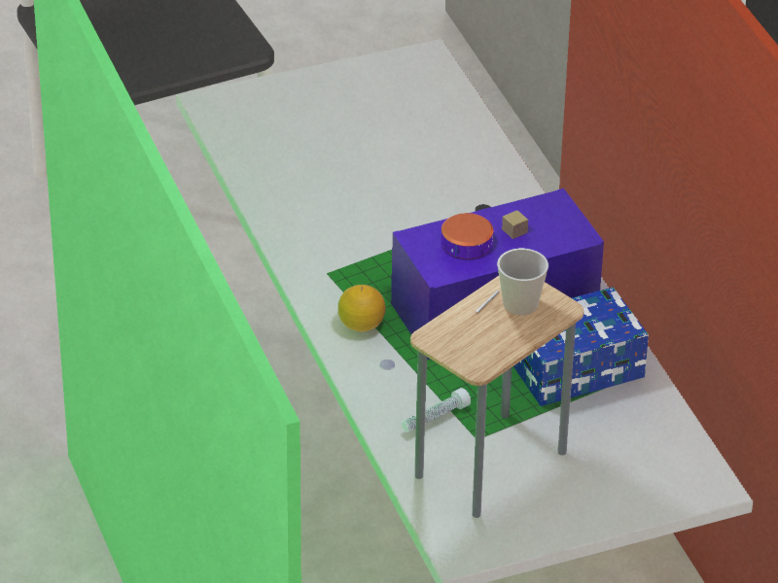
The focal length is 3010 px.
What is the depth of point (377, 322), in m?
4.966
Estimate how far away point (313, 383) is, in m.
6.154
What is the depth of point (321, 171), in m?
5.329
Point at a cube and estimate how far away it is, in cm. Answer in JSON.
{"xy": [514, 224], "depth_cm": 492.2}
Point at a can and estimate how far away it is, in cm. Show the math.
Position in the image: (467, 235)
Opposite edges: (442, 236), (492, 236)
Apparent size = 492 - 442 = 50 px
True size ≈ 8.2 cm
Distance = focal length · true size / apparent size = 3010 · 8.2 / 50 = 493.6 cm
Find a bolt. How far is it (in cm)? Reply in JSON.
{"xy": [441, 408], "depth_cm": 481.9}
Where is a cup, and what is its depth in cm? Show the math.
Position in the image: (521, 280)
Opposite edges: (523, 249), (523, 314)
Apparent size = 314 - 249 = 65 px
True size ≈ 10.0 cm
Distance = focal length · true size / apparent size = 3010 · 10.0 / 65 = 463.1 cm
